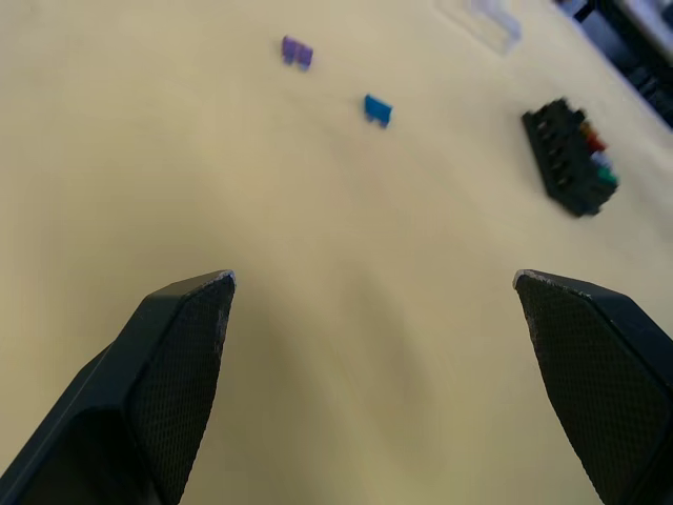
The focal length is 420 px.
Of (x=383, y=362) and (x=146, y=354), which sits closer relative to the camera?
(x=146, y=354)

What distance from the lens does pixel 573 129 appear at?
1.027ft

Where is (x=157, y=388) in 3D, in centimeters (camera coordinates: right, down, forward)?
(-2.7, 2.1, 6.2)

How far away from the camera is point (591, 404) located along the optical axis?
7.1 cm

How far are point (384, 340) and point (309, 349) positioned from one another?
0.035 m

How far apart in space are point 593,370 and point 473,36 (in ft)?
1.326

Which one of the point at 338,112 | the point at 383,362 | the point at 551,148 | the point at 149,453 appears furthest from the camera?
the point at 551,148

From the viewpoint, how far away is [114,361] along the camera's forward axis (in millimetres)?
61

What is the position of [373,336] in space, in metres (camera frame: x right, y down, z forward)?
(0.016, 0.035, 0.169)

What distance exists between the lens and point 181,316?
0.070 meters

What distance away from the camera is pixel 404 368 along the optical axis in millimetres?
167

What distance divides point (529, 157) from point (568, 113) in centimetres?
4.3

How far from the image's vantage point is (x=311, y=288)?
167 millimetres

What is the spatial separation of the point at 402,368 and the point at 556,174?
223 mm

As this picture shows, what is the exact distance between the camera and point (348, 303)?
0.565 feet

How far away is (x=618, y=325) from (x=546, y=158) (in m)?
0.287

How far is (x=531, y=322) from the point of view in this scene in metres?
0.096

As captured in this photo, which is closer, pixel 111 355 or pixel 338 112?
pixel 111 355

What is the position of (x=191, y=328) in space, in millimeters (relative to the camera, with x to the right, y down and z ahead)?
(-25, 14, 74)

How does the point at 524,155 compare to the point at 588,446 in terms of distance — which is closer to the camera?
the point at 588,446

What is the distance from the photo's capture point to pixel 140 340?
0.064 meters

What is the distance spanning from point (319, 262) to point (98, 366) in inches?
4.66

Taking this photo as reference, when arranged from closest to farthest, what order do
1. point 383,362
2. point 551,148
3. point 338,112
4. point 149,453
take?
point 149,453
point 383,362
point 338,112
point 551,148
